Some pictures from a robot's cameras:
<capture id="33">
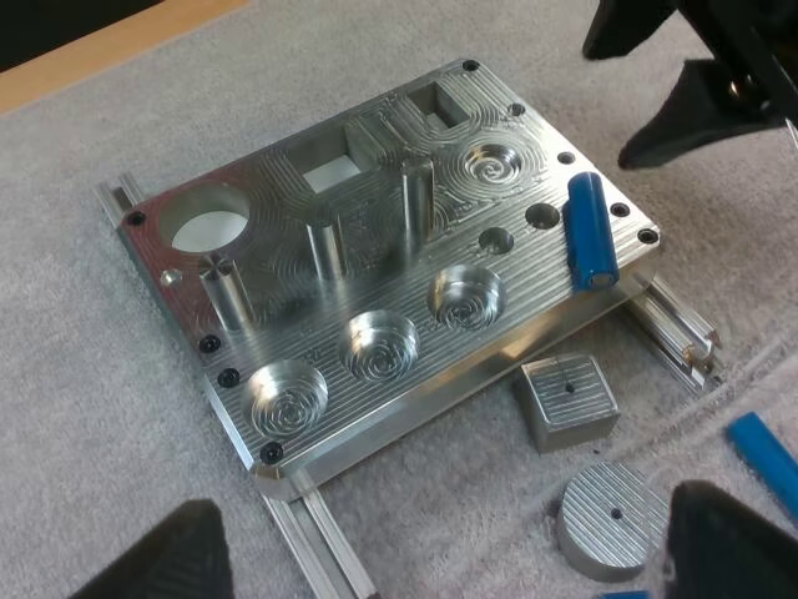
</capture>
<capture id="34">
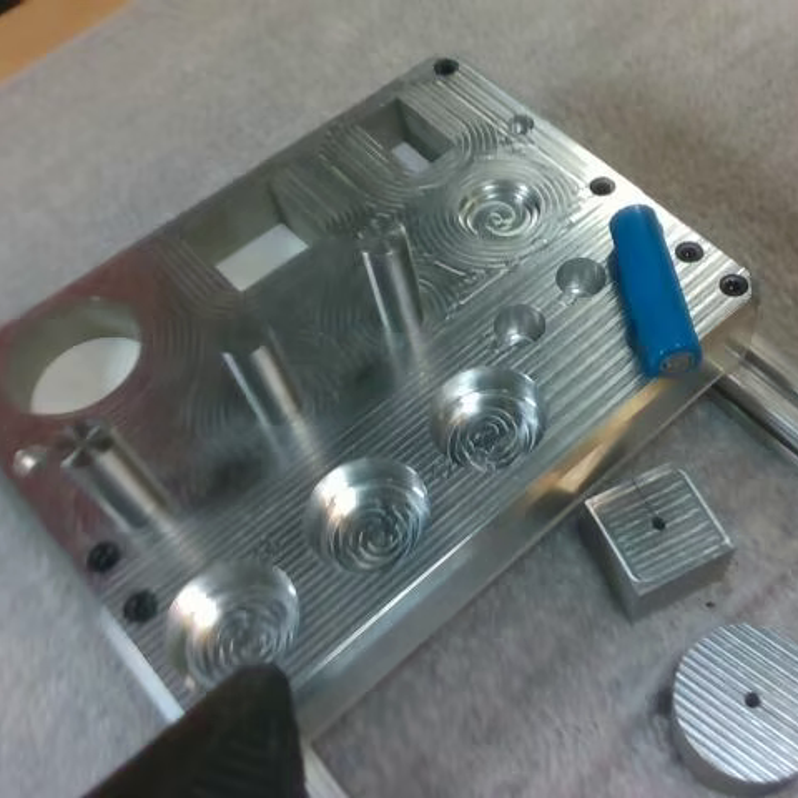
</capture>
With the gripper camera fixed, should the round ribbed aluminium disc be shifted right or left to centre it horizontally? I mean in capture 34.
left

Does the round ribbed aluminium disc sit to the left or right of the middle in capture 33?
right

